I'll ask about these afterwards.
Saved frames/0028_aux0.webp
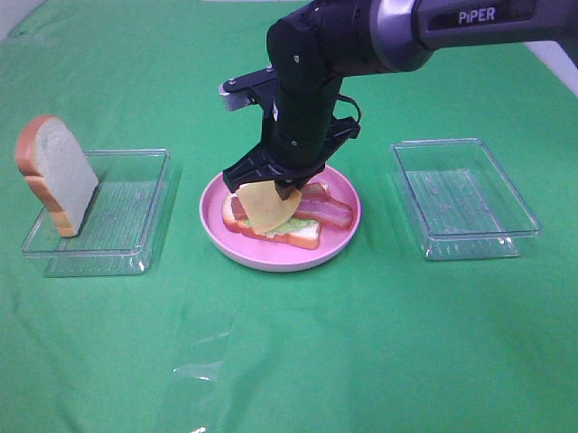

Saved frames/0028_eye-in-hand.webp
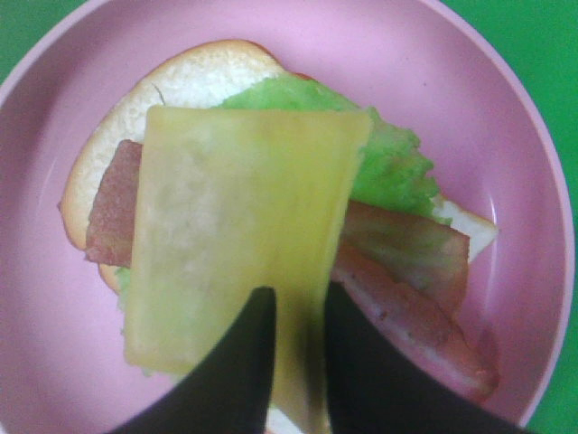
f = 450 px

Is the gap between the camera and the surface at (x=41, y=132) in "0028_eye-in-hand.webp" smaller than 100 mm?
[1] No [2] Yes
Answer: [1]
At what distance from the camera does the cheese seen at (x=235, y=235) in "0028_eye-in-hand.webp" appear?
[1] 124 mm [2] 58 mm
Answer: [1]
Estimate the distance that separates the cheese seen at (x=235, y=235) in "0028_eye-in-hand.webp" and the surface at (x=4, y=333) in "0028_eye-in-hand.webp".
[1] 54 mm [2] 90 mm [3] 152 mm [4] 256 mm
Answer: [2]
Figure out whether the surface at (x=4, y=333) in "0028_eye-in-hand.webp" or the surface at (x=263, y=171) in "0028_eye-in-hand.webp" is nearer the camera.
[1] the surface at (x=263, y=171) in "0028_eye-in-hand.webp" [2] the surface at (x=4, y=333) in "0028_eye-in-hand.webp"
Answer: [1]
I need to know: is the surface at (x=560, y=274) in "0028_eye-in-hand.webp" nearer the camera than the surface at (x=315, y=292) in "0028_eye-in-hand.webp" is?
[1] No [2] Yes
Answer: [1]
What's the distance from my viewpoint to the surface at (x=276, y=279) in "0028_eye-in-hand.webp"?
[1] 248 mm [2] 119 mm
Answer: [2]
